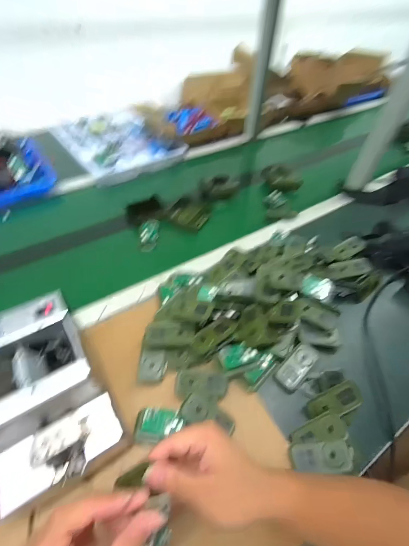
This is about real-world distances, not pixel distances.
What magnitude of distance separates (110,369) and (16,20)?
2378 mm

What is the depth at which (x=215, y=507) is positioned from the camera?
248 mm

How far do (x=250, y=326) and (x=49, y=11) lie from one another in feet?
7.813

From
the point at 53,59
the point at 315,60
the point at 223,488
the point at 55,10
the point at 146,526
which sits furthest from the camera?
the point at 53,59

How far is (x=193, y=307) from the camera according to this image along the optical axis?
43.0 centimetres

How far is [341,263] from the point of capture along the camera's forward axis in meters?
0.565

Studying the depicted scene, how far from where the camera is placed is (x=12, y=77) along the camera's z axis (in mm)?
1890

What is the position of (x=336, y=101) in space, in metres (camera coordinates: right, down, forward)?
(0.621, -0.807, 1.263)

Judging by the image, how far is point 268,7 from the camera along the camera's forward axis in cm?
74.5

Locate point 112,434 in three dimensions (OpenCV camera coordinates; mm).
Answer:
(-104, 182, 304)

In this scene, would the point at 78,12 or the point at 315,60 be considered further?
the point at 78,12

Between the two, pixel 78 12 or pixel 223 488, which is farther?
pixel 78 12

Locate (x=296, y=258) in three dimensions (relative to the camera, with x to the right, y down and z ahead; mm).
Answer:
(188, -30, 551)

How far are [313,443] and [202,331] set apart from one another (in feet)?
0.702

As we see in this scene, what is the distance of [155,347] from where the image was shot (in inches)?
16.69

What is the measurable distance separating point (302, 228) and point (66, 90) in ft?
7.595

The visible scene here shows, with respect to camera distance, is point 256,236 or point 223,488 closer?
point 223,488

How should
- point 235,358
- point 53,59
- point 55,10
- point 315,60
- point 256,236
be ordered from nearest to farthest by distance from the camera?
point 235,358, point 256,236, point 315,60, point 55,10, point 53,59

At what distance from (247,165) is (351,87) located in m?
0.662

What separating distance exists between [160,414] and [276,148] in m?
1.069

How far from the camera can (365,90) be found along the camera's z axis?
122.3 cm

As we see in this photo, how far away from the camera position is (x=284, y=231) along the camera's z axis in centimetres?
63.0

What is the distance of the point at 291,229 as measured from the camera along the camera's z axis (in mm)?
636
